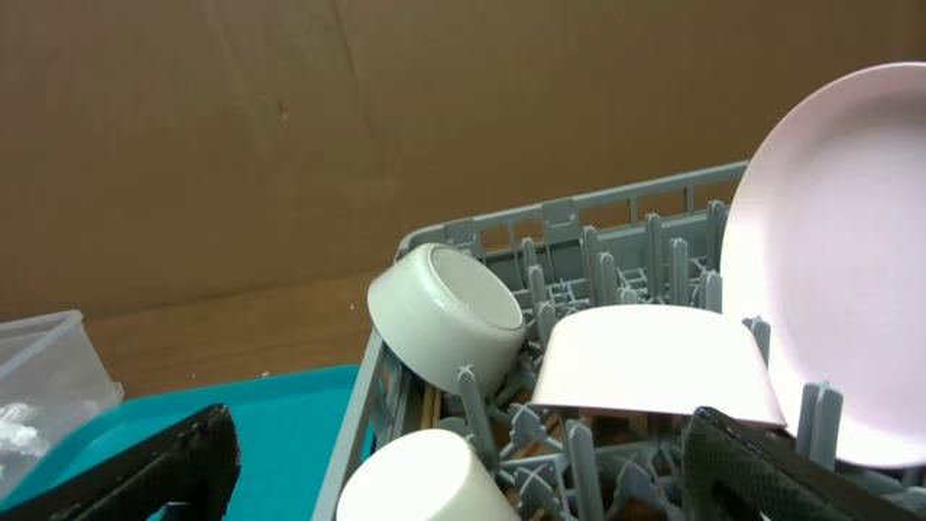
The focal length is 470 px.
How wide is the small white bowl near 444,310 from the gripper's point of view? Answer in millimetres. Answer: The small white bowl near 444,310: about 104 millimetres.
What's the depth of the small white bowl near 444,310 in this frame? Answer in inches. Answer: The camera is 11.4 inches from the small white bowl near 444,310.
